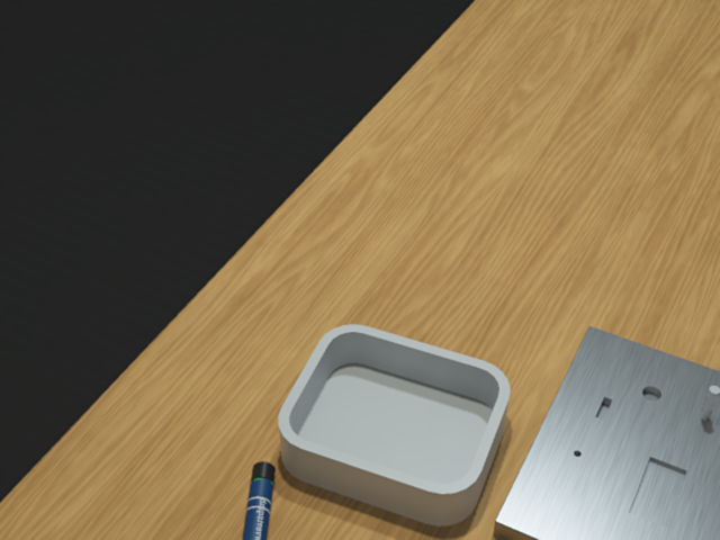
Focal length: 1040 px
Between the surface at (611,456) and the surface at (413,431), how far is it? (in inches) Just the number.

5

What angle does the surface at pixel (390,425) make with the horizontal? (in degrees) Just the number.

0

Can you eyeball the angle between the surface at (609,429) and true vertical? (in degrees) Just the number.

90

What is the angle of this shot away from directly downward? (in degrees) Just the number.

45

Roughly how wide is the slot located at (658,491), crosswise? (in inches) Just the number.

1

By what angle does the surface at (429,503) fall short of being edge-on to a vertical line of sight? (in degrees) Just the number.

0

